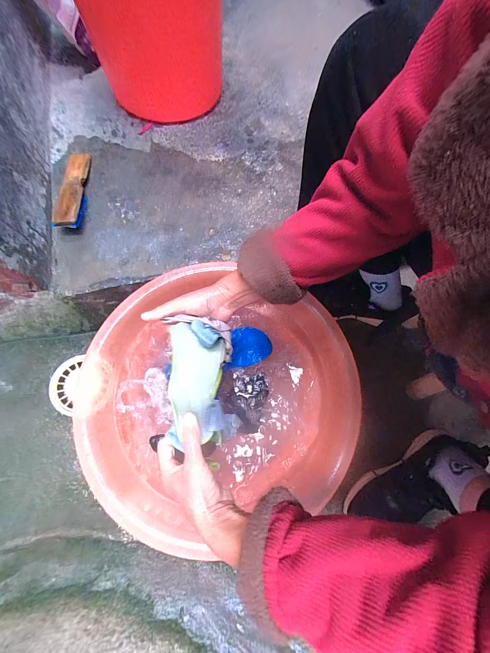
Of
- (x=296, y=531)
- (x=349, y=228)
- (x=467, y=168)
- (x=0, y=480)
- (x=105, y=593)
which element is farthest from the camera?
(x=0, y=480)

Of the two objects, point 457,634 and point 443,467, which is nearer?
point 457,634

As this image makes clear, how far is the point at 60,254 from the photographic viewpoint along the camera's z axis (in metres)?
0.504

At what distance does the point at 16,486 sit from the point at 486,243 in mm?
738

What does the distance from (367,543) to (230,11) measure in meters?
1.342

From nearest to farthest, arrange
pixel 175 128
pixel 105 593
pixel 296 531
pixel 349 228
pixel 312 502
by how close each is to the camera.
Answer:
pixel 296 531 → pixel 349 228 → pixel 312 502 → pixel 105 593 → pixel 175 128

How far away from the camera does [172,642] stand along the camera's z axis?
0.391m

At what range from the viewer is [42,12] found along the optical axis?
2.062 ft

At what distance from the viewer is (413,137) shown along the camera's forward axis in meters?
0.198

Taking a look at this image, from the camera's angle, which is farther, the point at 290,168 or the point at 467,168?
the point at 290,168

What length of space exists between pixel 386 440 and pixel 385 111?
0.594 meters

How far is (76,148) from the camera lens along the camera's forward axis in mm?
624

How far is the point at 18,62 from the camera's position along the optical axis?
1.869 ft

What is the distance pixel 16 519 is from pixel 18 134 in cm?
70.7

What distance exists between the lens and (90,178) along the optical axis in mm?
580

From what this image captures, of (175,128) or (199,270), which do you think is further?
(175,128)

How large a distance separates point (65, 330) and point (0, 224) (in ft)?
0.781

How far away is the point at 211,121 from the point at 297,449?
79.7 cm

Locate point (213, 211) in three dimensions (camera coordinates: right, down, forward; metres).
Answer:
(-0.065, -0.246, 0.553)

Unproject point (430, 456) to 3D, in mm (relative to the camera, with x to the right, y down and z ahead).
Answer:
(317, 221, 429)

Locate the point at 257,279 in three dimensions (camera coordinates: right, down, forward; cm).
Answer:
(1.8, -6.4, 34.8)

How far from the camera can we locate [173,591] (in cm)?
43.0

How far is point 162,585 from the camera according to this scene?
0.434 m
